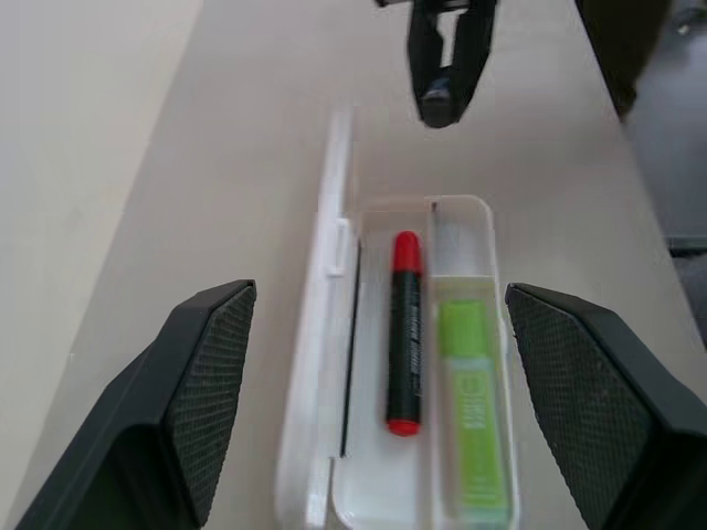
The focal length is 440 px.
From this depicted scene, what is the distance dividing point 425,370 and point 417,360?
1.1 cm

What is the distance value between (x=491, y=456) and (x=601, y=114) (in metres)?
0.27

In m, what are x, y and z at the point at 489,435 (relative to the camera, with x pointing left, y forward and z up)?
(-0.065, 0.206, -0.081)

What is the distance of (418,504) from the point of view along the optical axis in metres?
0.20

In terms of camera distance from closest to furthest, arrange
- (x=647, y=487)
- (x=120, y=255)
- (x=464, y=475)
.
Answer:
(x=647, y=487) → (x=464, y=475) → (x=120, y=255)

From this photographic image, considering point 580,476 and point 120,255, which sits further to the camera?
point 120,255

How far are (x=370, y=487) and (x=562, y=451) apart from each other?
0.15 meters

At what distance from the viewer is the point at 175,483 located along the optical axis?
6.1 centimetres

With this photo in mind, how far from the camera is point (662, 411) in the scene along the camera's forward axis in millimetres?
57

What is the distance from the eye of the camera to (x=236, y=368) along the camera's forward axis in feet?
0.29

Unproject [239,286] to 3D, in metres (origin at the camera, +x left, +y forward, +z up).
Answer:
(0.025, 0.094, -0.004)

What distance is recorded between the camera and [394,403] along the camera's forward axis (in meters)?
0.21

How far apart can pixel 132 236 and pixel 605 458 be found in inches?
13.11

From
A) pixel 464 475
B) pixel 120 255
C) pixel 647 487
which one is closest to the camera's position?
pixel 647 487

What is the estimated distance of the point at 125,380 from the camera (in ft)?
0.21

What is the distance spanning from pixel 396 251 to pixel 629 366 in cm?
19.7

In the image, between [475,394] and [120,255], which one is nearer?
[475,394]

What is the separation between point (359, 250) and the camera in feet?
0.90

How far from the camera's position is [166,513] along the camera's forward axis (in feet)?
0.21

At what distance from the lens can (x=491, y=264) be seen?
0.25 metres

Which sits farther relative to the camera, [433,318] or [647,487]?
[433,318]

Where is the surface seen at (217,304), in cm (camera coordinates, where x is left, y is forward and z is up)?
(2.4, 7.8, -0.7)

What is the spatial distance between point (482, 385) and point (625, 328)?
0.512 feet
